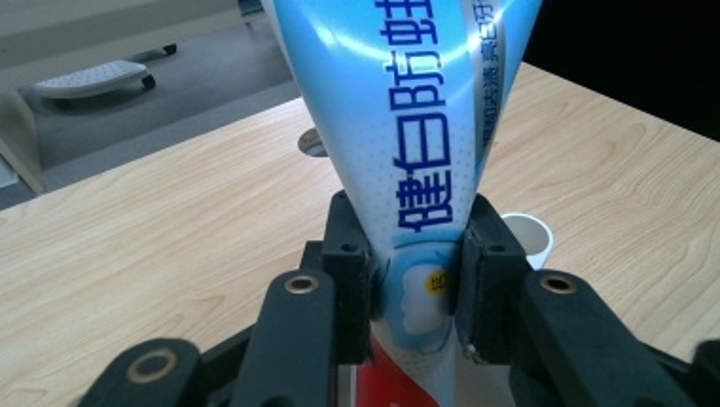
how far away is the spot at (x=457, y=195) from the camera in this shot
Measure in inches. Around 3.3 in.
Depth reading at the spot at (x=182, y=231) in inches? Depth: 11.8 in.
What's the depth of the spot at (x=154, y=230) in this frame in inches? The spot at (x=154, y=230) sits about 11.9 in away.
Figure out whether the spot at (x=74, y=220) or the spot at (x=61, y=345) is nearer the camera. the spot at (x=61, y=345)
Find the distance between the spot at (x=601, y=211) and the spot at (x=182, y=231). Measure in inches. 11.8 in or so.
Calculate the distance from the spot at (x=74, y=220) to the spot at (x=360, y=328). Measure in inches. Roughly 12.6 in in a straight line.
